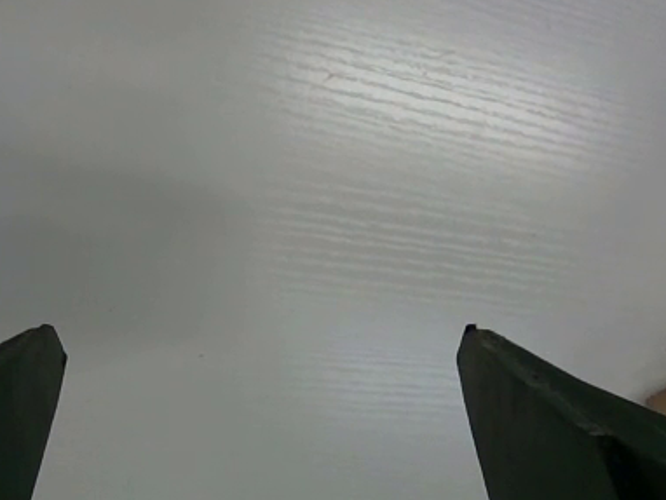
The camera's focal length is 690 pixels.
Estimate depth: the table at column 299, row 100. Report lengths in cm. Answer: 25.4 cm
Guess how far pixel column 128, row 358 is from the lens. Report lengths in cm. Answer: 26.5 cm
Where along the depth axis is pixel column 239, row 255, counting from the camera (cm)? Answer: 26.5 cm
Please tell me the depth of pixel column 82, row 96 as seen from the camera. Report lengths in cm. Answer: 23.4 cm
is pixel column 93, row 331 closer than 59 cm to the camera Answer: yes
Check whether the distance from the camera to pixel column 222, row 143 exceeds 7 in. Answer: yes
